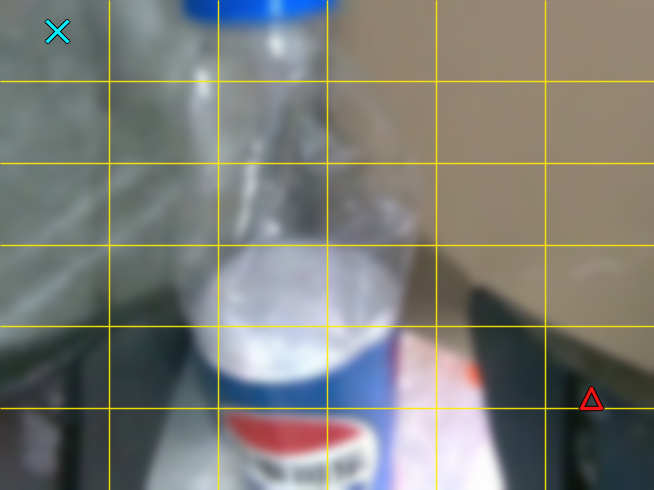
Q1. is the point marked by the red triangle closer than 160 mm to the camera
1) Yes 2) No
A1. 1) Yes

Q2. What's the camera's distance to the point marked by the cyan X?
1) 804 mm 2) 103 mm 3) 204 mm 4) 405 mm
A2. 2) 103 mm

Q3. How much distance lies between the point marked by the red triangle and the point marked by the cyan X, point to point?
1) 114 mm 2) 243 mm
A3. 1) 114 mm

